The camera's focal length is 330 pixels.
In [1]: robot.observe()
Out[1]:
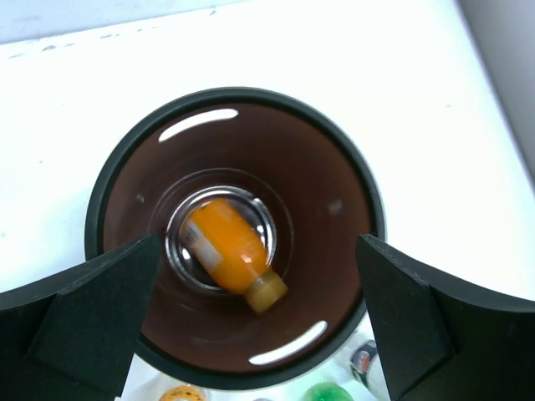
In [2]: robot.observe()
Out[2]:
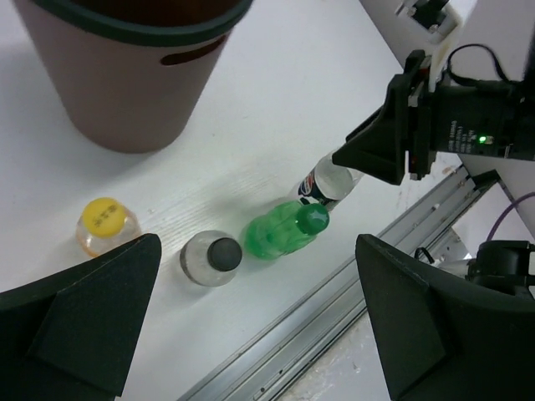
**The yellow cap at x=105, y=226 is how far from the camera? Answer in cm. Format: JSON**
{"result_cm": 25.8}

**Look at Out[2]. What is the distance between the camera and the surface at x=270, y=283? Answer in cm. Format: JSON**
{"result_cm": 44.9}

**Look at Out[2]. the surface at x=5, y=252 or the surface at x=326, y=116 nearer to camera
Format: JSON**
{"result": "surface at x=5, y=252"}

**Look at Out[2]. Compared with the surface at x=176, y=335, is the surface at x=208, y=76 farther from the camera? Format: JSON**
{"result": false}

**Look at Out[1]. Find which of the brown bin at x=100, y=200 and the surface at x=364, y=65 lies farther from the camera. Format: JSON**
{"result": "surface at x=364, y=65"}

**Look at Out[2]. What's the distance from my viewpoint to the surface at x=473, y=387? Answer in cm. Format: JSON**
{"result_cm": 6.8}

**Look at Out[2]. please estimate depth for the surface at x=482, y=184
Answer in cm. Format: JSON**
{"result_cm": 69.9}

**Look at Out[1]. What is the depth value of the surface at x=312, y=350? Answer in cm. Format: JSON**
{"result_cm": 21.3}

